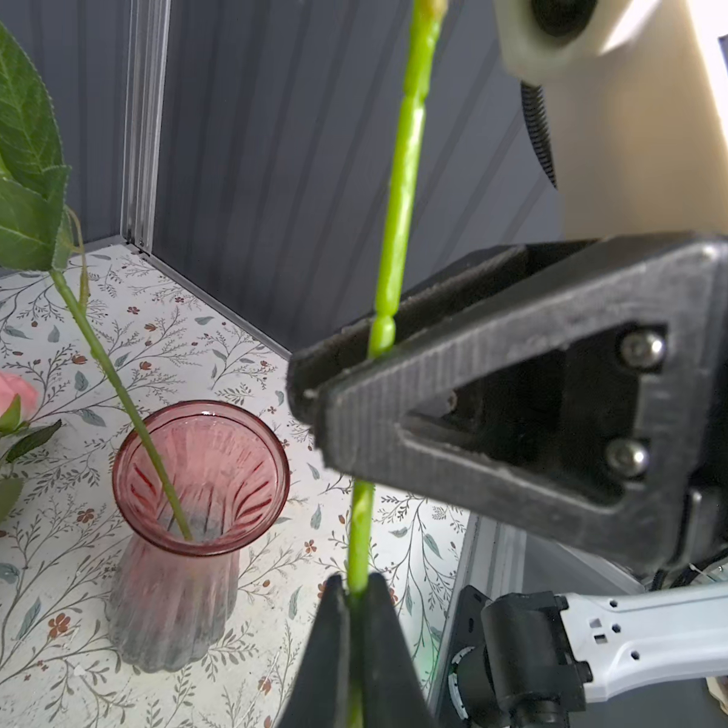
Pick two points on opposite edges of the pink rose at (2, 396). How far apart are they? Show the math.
Actual size: about 5.9 cm
Opposite edges: (2, 370), (2, 432)
Size in pixels = 432 - 370 = 62 px
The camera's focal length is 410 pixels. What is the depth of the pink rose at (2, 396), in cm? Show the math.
Distance from the camera = focal length * actual size / size in pixels = 410 * 5.9 / 62 = 39.0 cm
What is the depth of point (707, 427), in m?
0.08
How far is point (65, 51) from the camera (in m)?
0.52
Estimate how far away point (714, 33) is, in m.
0.08
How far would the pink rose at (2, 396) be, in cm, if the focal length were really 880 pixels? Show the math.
Distance from the camera = focal length * actual size / size in pixels = 880 * 5.9 / 62 = 83.7 cm
